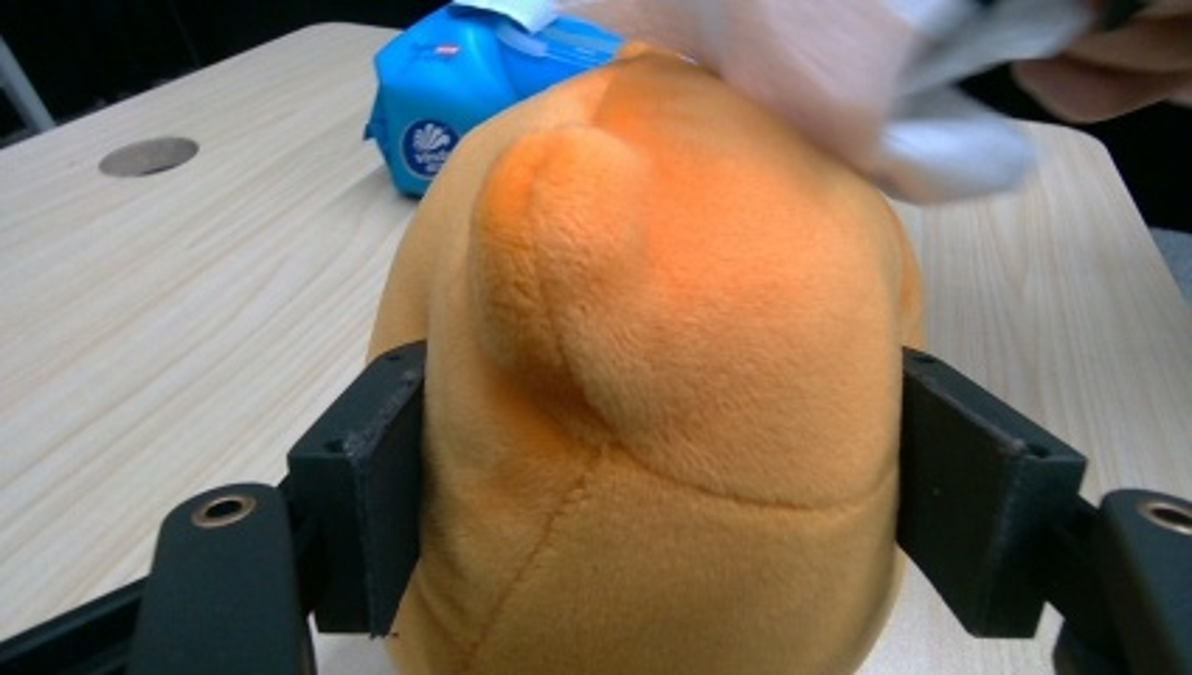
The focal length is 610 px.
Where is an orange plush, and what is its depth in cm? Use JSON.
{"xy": [650, 288], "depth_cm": 6.1}
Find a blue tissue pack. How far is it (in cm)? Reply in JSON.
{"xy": [465, 63], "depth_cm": 26.5}
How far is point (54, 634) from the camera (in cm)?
5.4
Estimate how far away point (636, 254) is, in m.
0.06
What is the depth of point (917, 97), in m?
0.10
